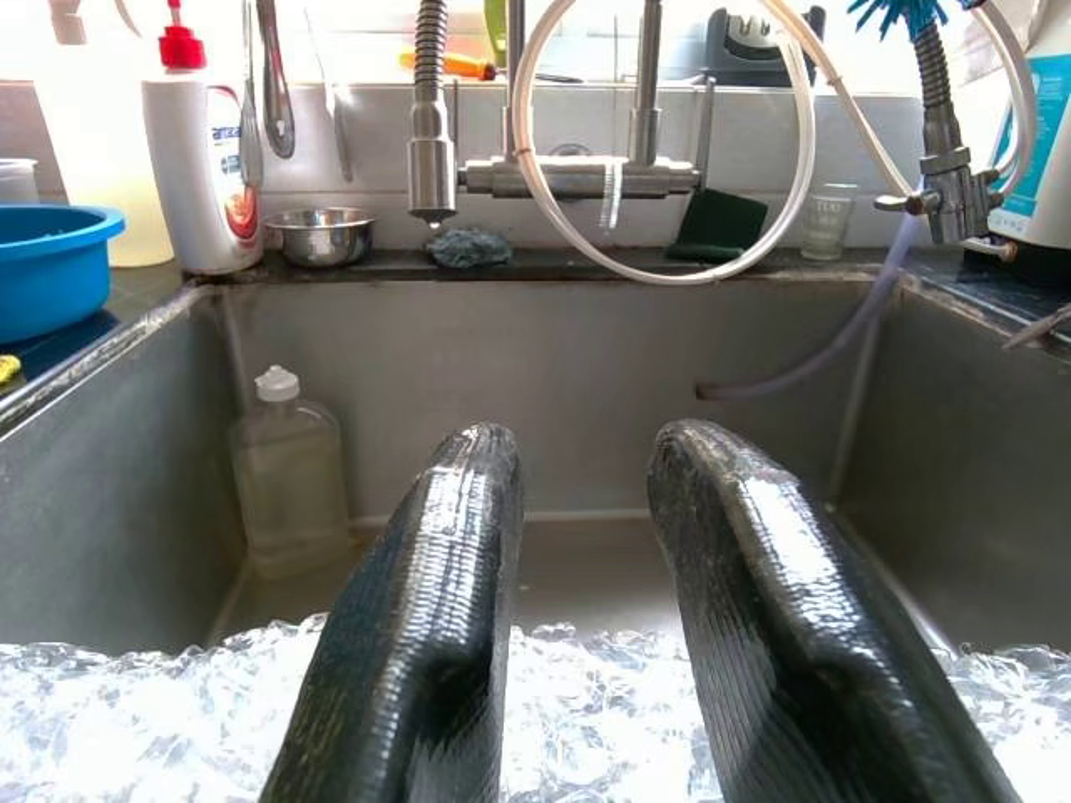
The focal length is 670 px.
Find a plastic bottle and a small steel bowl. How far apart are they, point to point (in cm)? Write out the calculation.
Plastic bottle: pixel (285, 444), depth ≈ 48.9 cm
Small steel bowl: pixel (322, 238), depth ≈ 49.6 cm
Gap across the image ≈ 15.6 cm
Depth gap = 49.6 - 48.9 = 0.7 cm
Straight-line distance = √(gap across the image² + depth gap²) = √(15.6² + 0.7²) = 15.6 cm
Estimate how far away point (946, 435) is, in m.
0.465
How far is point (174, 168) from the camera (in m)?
0.450
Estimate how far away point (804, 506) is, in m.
0.069
